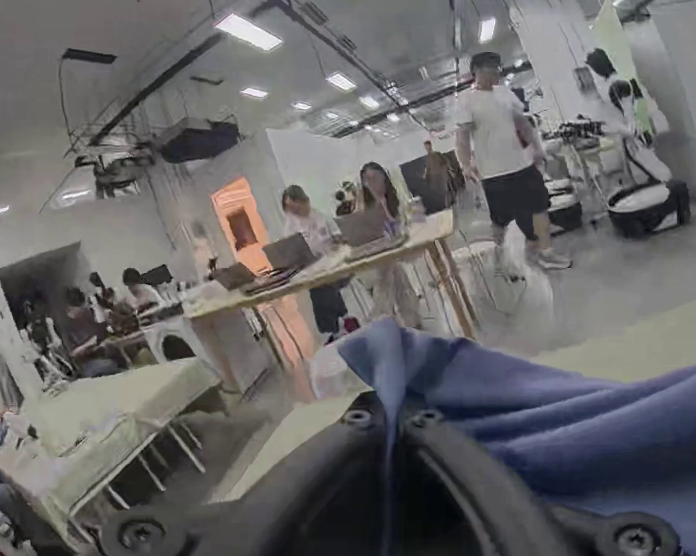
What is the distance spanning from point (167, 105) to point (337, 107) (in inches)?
163.20

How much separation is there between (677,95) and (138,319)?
470.9 cm

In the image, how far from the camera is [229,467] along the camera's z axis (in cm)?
163.9

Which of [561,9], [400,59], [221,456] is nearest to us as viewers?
[221,456]

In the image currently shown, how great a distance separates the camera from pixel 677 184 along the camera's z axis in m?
1.792

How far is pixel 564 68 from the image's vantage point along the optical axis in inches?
158.62

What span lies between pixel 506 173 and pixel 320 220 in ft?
4.742

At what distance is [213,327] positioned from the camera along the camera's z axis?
2271 mm

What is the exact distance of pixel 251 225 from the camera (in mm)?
7313

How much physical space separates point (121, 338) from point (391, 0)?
7506mm

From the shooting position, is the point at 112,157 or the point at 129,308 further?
the point at 112,157

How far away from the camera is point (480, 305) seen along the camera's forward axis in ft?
7.890

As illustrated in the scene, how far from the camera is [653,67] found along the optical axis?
1859 millimetres

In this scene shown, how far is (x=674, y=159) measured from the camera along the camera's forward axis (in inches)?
83.65

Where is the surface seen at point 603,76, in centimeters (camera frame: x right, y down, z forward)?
(196.3, -155.7, 190.4)

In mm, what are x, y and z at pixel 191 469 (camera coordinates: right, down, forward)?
(-913, 1105, 1713)

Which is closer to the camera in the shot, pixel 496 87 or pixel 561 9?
pixel 496 87

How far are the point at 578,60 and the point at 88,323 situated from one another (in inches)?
285.73

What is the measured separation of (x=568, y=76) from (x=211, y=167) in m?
7.100

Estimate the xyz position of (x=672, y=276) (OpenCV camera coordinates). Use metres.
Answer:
(1.902, 0.038, 1.464)

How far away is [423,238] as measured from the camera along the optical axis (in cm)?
161.0

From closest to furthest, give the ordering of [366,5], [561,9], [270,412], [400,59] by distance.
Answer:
[270,412] < [561,9] < [366,5] < [400,59]

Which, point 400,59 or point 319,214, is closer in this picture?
point 319,214
